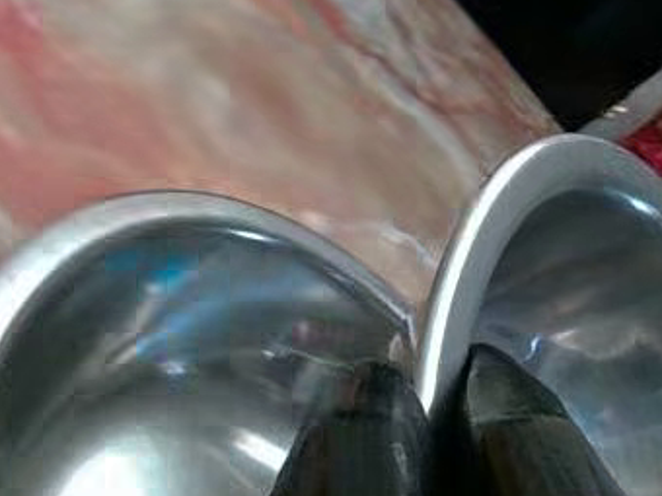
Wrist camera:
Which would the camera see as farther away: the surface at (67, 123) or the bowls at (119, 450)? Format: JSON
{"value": "surface at (67, 123)"}

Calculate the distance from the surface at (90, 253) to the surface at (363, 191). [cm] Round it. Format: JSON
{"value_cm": 20}

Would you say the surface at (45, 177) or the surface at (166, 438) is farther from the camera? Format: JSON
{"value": "surface at (45, 177)"}

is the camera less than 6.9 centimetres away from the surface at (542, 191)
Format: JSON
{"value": false}

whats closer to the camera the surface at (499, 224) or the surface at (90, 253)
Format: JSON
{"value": "surface at (499, 224)"}

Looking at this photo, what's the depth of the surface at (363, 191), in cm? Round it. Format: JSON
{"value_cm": 37}

